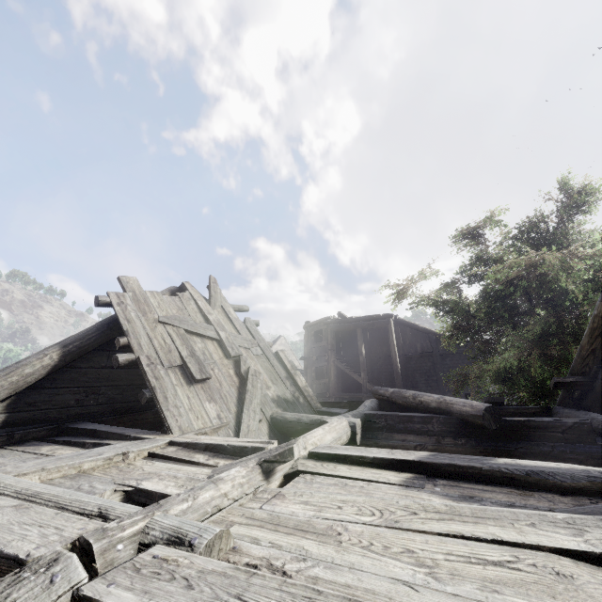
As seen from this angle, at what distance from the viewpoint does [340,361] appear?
74.1 ft

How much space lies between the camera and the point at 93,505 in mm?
1861

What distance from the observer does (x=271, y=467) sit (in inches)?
109

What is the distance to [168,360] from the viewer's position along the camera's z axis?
18.3 feet

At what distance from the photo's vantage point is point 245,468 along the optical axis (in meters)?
2.63

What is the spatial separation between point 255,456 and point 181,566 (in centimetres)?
182

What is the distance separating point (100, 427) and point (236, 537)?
4418 millimetres

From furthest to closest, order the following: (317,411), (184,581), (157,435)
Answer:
(317,411)
(157,435)
(184,581)

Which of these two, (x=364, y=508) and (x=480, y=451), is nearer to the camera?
(x=364, y=508)

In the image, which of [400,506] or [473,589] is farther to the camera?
[400,506]

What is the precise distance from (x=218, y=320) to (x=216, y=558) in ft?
20.3

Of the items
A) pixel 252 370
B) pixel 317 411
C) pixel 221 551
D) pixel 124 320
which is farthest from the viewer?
pixel 317 411

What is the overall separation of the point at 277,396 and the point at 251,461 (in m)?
4.09

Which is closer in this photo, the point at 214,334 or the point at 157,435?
the point at 157,435

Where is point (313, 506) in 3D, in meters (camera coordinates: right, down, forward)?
(0.09, 1.49, 2.19)

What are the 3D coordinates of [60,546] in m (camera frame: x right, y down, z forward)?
(-1.13, 1.16, 1.42)

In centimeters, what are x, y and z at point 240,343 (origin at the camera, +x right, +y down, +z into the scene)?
(-148, 105, 736)

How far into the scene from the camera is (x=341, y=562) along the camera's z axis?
155 centimetres

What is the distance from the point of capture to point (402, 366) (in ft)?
73.4

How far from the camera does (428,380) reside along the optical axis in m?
21.5

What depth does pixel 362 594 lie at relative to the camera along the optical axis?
1322 millimetres

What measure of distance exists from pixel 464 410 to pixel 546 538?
16.2ft

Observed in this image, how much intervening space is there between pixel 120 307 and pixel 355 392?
20285 mm
